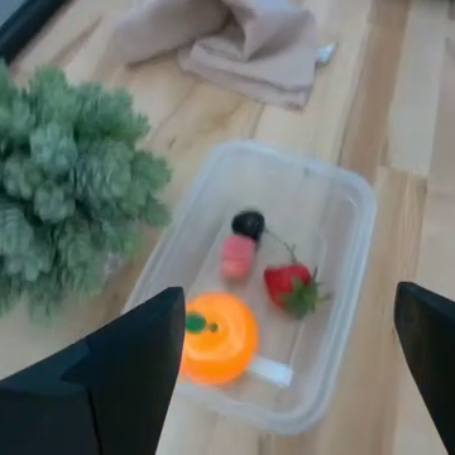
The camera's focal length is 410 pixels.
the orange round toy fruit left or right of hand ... left
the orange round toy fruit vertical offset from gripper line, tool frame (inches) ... down: 3.2
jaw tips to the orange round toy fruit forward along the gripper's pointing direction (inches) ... 4.0
